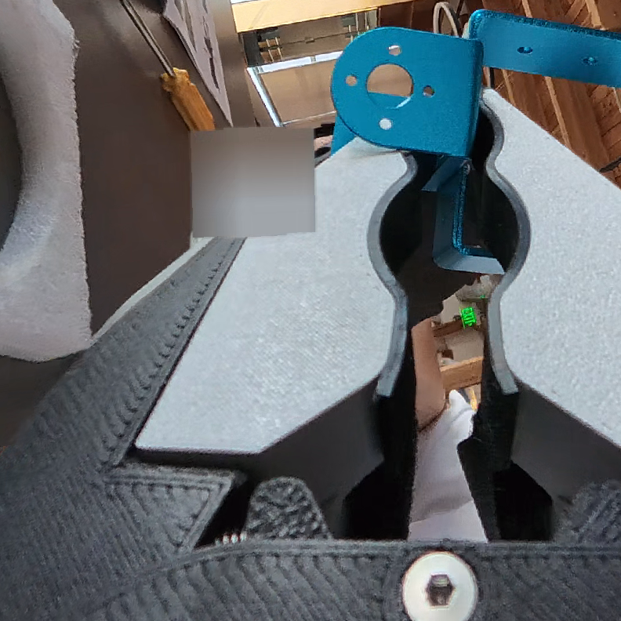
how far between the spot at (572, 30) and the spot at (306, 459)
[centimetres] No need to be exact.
11 centimetres.

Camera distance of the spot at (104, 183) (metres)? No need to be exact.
0.29 metres.

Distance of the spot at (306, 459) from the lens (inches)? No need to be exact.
3 inches.

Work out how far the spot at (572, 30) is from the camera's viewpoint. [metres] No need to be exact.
0.12 metres.

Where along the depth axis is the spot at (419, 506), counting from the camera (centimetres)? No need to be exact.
44 centimetres.

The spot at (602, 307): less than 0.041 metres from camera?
No.

